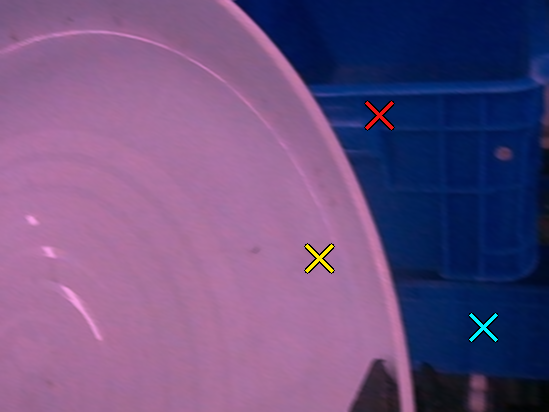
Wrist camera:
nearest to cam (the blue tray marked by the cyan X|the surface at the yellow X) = The surface at the yellow X
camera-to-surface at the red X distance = 16.5 inches
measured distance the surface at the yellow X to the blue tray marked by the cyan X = 32.7 inches
